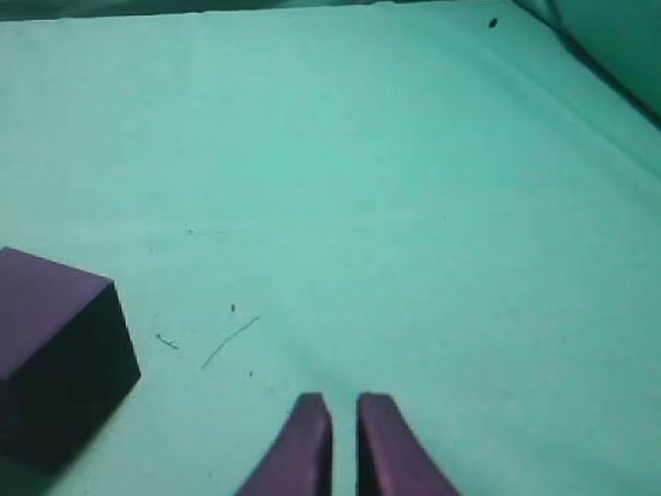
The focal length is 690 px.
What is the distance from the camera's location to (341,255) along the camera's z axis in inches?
14.50

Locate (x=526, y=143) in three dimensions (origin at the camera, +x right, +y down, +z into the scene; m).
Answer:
(0.130, -0.070, 0.460)

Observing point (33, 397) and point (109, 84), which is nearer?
point (33, 397)

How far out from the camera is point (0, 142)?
1.540ft

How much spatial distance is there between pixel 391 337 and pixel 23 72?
1.337 feet

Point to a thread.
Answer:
(228, 339)

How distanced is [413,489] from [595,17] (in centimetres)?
55.3

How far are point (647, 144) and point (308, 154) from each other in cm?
22.4

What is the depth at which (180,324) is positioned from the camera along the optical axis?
0.327m

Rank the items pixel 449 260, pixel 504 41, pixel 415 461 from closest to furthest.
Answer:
pixel 415 461 < pixel 449 260 < pixel 504 41

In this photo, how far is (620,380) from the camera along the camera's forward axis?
30.0 cm

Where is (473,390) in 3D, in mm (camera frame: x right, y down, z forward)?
(61, 61, 296)

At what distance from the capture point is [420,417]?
0.936 feet

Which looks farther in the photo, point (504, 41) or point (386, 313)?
point (504, 41)

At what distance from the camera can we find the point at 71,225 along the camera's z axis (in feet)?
1.286

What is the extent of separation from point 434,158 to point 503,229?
0.083 metres

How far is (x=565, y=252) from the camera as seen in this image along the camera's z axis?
1.213 ft

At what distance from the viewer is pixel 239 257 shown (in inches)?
14.40
